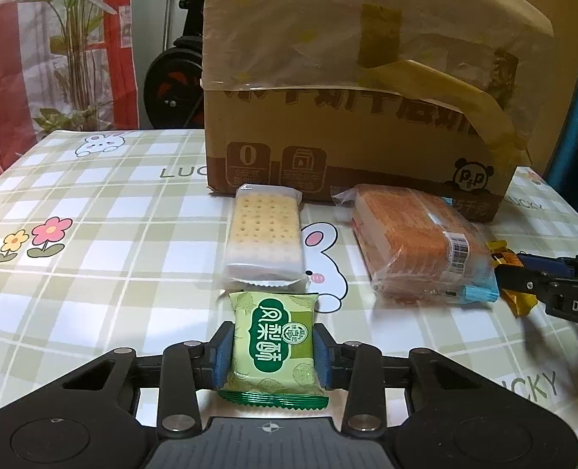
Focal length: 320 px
| z offset pixel (48, 163) from pixel (290, 189) | 5.7 cm |
| Distance (pixel (346, 0), pixel (167, 273)) | 22.2 cm |
| estimated depth of pixel (453, 252) | 17.9 cm |
